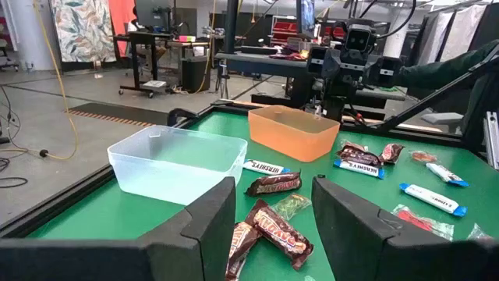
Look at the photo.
- Which direction and how far sideways to align the fingertips with the brown PayDay bar at (276, 229) in centimetres? Roughly is fine.
- 2 centimeters to the right, approximately.
- Does the robot need to move its hand up or down, as its camera sees things, to point at the brown PayDay bar at (276, 229)?
- Go down.
- What distance along the pointing axis separates the jaws from the brown PayDay bar at (276, 229) in centimetres? Roughly is fine.
- Roughly 15 centimeters ahead of the tips.
